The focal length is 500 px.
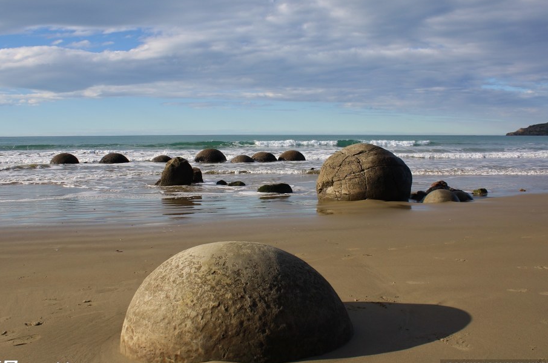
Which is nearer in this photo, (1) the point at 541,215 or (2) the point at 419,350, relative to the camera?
(2) the point at 419,350

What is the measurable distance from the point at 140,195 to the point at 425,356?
1080 cm

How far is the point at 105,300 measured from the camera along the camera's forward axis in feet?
13.9

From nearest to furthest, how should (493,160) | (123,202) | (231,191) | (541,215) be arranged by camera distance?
(541,215)
(123,202)
(231,191)
(493,160)

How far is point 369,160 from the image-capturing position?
11.3 meters

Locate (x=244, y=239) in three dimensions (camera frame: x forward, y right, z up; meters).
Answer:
(6.78, -0.40, -0.78)

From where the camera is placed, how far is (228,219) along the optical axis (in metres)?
8.71

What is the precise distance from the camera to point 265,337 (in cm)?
288

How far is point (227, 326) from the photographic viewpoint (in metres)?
2.86

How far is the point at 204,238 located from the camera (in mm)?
6887

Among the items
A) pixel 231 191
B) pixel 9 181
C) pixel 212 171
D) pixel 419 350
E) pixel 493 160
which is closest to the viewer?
pixel 419 350

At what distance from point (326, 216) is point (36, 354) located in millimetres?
6340

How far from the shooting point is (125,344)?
124 inches

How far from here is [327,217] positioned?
875 cm

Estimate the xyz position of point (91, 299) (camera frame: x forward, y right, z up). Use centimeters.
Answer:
(427, -155, -100)

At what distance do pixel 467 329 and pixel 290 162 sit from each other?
24270 millimetres

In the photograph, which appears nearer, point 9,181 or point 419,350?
point 419,350

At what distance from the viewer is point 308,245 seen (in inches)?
249

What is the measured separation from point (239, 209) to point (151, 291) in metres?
6.81

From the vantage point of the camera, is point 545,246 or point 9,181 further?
point 9,181

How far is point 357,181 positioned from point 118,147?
41.5 metres

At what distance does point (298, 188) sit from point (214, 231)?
7.29 meters

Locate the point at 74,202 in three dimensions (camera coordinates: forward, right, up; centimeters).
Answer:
(1107, -442, -47)
